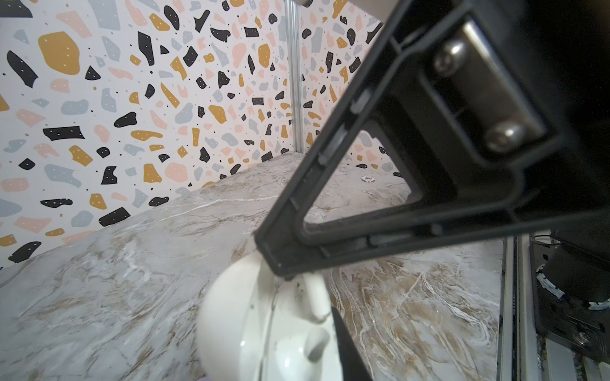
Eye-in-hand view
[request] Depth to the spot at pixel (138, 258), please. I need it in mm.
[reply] It's 411 mm away.
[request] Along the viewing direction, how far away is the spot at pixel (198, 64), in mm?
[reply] I'd say 577 mm.
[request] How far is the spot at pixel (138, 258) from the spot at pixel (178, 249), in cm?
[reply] Close to 7.1 cm.
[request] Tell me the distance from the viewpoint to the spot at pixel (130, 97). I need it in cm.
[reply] Roughly 49.3 cm from the viewpoint.
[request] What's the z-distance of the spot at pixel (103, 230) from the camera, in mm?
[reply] It's roughly 491 mm from the lens.
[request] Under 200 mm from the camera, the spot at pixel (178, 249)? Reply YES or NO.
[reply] NO
